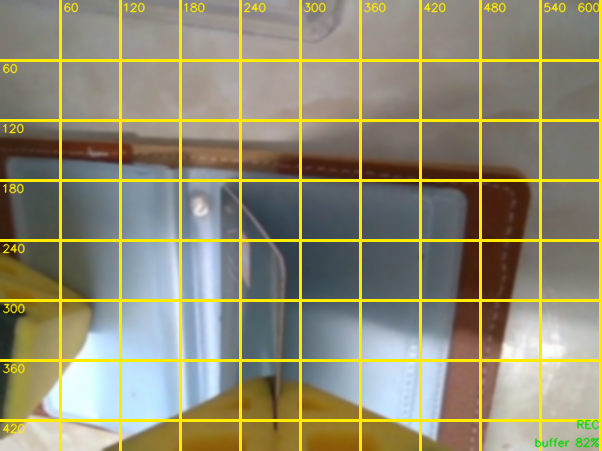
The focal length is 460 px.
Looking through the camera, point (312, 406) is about 8 cm away.
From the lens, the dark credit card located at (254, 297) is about 12 cm away.
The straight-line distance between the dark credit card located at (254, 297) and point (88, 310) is 6 cm.
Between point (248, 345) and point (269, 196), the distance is 4 cm.
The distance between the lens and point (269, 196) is 12 cm.
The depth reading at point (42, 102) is 13 cm.
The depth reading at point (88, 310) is 14 cm.
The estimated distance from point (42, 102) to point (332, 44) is 9 cm.
